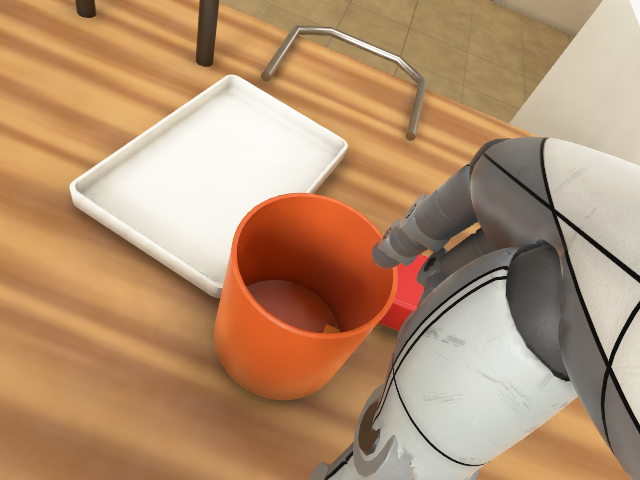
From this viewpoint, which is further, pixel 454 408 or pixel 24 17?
pixel 24 17

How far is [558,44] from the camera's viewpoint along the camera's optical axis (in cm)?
279.0

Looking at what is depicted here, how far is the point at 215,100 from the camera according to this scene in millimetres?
481

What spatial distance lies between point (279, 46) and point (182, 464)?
48.4cm

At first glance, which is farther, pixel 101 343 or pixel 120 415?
pixel 101 343

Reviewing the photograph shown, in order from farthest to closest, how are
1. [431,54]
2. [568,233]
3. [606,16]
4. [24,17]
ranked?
[431,54] → [606,16] → [24,17] → [568,233]

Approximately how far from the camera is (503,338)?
80mm

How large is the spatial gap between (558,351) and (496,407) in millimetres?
16

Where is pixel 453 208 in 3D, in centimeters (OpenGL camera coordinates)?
(4.4, 1.0, -15.1)

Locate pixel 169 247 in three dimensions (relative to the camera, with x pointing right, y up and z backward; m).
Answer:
(-0.120, -0.006, -0.368)

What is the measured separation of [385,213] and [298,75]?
0.216m

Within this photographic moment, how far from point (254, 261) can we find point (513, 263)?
26.4 centimetres

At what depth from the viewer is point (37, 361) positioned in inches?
11.73

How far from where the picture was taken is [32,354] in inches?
11.79

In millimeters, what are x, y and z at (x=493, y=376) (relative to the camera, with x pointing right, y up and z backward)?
(31, -24, -82)

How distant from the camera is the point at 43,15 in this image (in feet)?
1.618

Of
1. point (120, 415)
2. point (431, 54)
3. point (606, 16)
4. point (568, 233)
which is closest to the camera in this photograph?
point (568, 233)

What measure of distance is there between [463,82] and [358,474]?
2.362 meters

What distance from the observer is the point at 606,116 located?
0.777 meters

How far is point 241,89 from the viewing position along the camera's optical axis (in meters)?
0.494

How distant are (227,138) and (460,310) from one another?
0.404 m

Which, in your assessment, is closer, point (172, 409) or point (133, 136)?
point (172, 409)

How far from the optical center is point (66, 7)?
511 mm
